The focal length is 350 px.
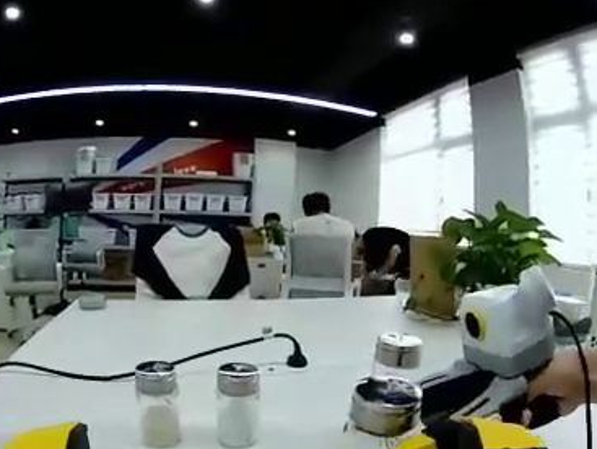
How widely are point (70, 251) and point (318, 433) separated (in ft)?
13.063

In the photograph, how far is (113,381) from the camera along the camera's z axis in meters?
0.413

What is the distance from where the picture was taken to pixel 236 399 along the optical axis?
0.300 metres

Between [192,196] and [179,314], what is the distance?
164.90 inches

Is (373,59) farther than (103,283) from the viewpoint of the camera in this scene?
No

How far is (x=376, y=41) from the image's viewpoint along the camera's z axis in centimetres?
291.6

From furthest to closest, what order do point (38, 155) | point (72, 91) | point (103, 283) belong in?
point (38, 155)
point (103, 283)
point (72, 91)

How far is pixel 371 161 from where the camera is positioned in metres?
4.591

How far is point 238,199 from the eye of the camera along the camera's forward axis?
197.22 inches

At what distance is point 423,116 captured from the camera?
141.73 inches

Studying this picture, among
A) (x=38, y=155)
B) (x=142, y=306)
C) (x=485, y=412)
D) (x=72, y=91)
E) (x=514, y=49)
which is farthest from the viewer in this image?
(x=38, y=155)

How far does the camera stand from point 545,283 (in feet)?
0.657

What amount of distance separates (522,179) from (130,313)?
2725mm

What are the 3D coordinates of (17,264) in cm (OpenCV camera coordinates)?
(-248.0, 24.7, 226.0)

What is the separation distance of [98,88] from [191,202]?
2.217 meters

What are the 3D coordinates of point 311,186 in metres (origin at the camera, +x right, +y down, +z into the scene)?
(0.209, -0.614, 5.454)

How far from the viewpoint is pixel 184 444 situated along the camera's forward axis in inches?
11.44

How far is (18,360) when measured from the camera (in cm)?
40.3

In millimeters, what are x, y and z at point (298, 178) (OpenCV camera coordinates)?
(4, -739, 5414)

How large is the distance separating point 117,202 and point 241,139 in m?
2.157

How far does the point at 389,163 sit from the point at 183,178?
2901 millimetres

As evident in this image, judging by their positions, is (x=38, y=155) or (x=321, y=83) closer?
(x=321, y=83)

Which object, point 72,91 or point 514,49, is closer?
point 514,49
